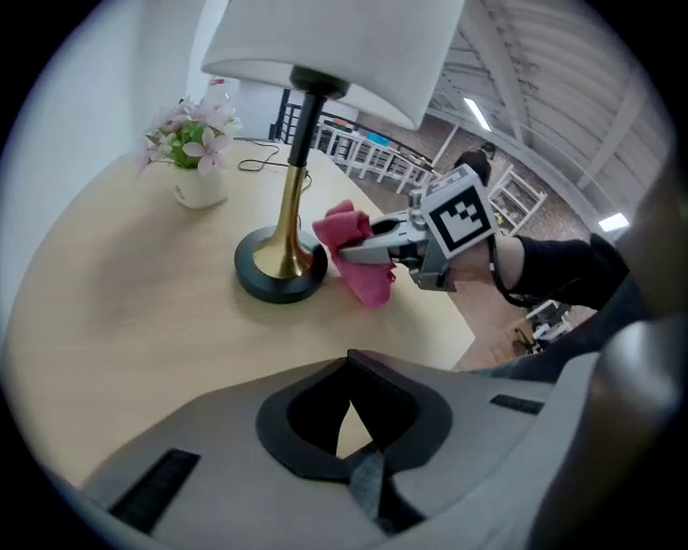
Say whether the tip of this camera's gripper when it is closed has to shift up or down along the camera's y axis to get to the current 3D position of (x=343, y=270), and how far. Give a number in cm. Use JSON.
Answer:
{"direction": "up", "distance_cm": 5.6}

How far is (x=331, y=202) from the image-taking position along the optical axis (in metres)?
0.40

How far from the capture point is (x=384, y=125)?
12.618 feet

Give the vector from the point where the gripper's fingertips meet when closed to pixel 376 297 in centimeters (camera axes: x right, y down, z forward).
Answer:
(3.8, -1.7, 11.9)

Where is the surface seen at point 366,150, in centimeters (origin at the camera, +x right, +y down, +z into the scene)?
(48.1, -275.0, 316.2)

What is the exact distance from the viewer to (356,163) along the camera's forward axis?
3.22 m

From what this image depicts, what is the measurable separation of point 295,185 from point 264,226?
16.1 centimetres

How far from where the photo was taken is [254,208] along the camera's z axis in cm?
28.7

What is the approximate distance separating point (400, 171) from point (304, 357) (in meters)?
4.73

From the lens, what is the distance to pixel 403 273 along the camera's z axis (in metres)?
0.32

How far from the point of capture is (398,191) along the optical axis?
3.20 m

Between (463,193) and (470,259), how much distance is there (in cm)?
9.0

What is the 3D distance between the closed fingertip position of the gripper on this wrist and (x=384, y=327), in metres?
0.13

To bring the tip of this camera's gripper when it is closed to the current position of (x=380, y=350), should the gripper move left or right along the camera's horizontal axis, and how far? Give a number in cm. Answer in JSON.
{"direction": "right", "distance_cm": 3.9}

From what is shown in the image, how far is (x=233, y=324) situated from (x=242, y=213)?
0.22 metres

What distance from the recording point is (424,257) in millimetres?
183

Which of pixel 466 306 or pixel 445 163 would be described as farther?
pixel 445 163

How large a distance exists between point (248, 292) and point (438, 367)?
291mm

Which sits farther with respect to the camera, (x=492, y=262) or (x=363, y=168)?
(x=363, y=168)

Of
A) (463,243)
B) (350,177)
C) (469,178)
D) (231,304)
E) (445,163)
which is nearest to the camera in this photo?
(469,178)

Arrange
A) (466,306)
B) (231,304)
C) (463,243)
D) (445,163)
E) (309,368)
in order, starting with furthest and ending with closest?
(445,163) > (466,306) > (231,304) > (463,243) > (309,368)

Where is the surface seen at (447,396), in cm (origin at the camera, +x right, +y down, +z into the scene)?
(4.2, 5.1, 5.0)

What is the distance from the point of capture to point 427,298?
11.70 inches

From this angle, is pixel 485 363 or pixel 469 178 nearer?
pixel 469 178

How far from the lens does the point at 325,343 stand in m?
0.18

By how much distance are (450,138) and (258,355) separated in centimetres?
536.5

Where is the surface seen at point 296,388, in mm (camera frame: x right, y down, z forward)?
(-23, 56, 66)
